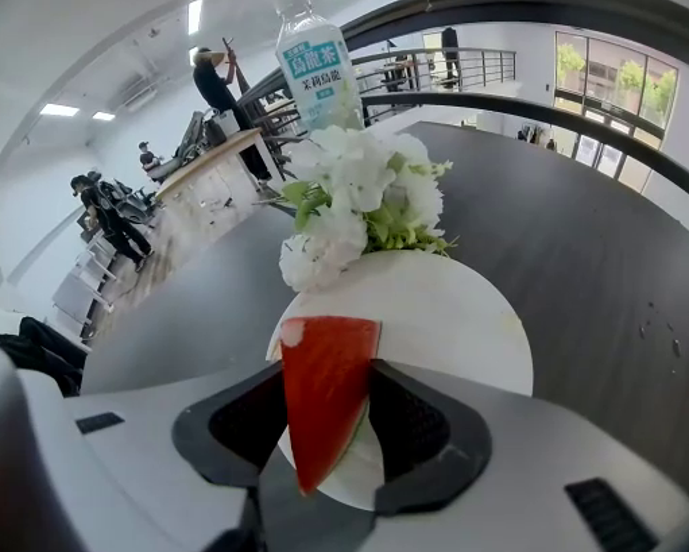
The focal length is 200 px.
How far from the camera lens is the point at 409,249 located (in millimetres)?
141

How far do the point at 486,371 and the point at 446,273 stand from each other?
2.39 inches

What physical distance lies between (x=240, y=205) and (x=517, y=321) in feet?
9.024

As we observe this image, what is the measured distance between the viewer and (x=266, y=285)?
0.179m

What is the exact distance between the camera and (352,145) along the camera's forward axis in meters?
0.108

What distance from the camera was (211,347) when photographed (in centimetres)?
15.1

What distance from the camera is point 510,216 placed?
0.151 meters

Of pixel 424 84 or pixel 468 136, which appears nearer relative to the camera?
pixel 468 136

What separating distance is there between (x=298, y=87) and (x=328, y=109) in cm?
3.3

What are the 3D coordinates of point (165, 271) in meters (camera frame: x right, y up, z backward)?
(-2.198, 0.023, -1.996)

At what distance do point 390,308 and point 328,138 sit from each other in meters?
0.114

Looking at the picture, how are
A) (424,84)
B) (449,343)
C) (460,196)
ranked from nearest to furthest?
(449,343) → (460,196) → (424,84)

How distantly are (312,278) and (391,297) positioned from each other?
51 millimetres

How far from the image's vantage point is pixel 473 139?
249 millimetres

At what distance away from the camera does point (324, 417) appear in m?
0.075

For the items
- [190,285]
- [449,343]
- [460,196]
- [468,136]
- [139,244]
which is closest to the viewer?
[449,343]

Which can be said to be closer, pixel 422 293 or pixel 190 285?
pixel 422 293

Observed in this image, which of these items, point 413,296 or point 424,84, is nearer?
point 413,296

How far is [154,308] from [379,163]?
12.23 inches

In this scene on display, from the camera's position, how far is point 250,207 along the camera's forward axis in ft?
7.135

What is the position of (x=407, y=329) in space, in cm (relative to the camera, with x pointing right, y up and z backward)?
(3.6, -3.1, -11.3)

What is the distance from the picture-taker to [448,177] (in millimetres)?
206

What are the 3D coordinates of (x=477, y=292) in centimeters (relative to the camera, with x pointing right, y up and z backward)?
(7.9, -1.0, -11.0)
